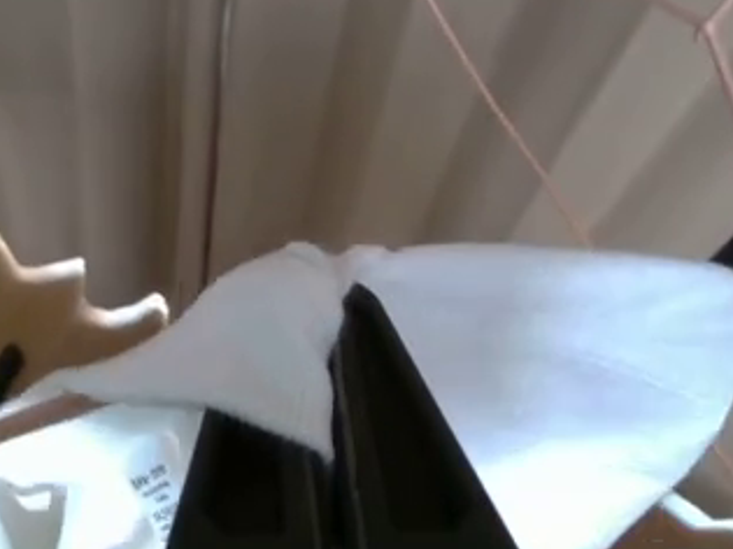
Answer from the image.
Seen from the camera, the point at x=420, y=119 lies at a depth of 931 millimeters.
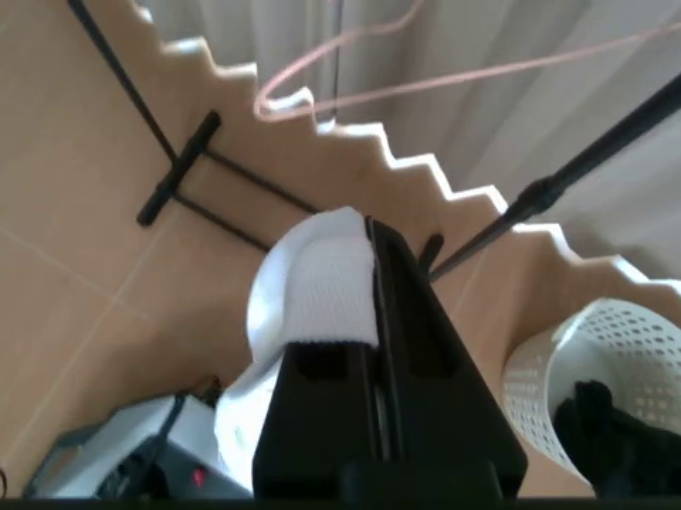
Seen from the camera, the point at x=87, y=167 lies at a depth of 1335 millimeters.
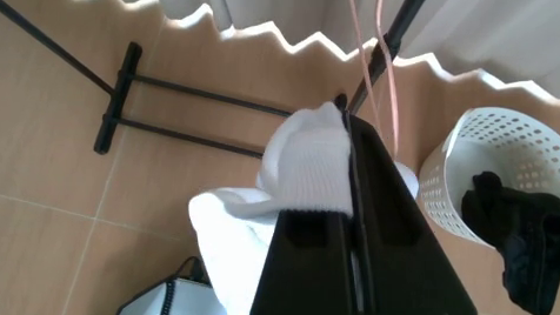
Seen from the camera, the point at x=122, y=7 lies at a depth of 1421 millimeters.
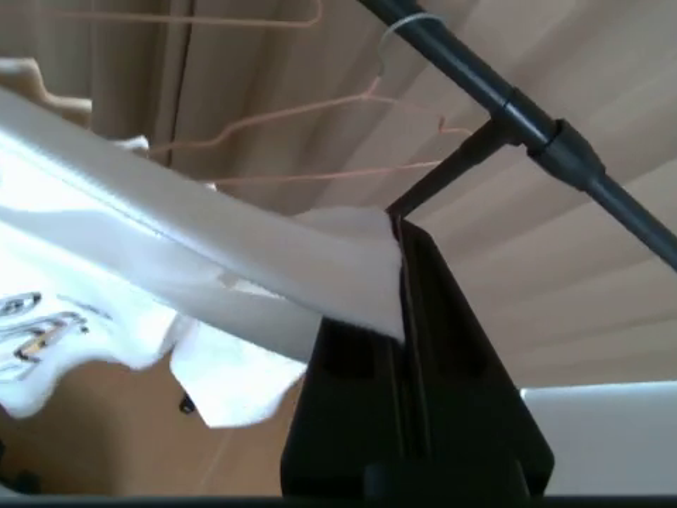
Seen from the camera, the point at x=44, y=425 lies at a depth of 1126 millimeters.
